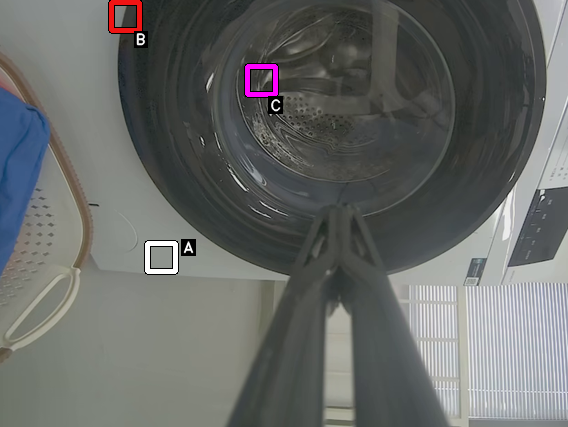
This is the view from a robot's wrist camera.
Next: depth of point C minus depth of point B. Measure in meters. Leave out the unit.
0.085
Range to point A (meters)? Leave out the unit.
0.663
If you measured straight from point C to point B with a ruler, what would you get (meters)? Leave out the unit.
0.167
